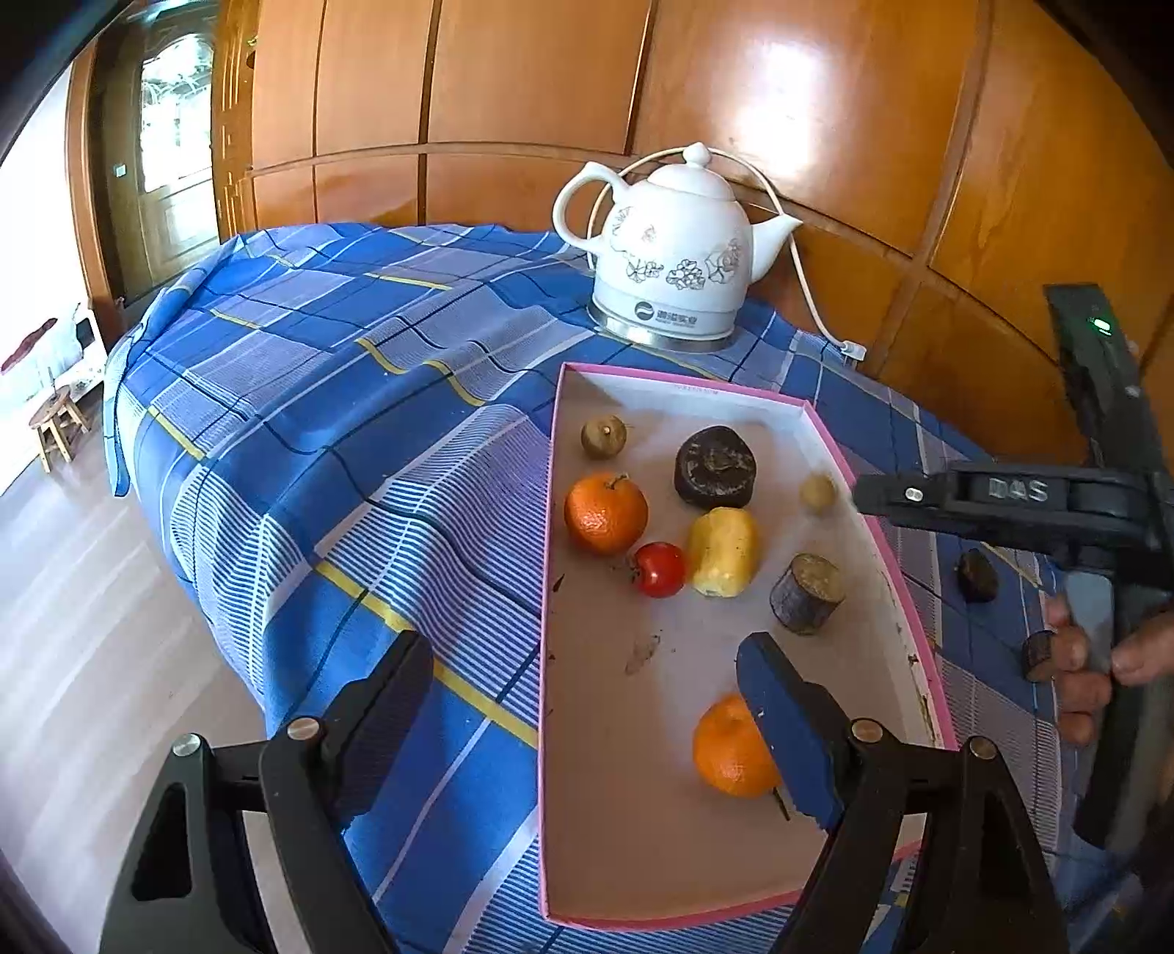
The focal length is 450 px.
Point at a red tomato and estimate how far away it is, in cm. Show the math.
Pixel: (659, 569)
Edges: (660, 541), (660, 598)
Size in the image = 598 - 541 = 57 px
Actual size ≈ 2.5 cm
Distance = focal length × actual size / size in the image = 450 × 2.5 / 57 = 19.7 cm
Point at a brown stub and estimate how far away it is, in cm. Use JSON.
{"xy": [808, 593], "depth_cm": 18.7}
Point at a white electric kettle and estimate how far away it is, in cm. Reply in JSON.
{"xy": [672, 257], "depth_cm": 33.1}
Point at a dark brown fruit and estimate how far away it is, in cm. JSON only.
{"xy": [716, 467], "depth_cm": 24.1}
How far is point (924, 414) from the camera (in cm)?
42.0
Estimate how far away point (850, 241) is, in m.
0.39
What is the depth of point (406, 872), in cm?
11.9
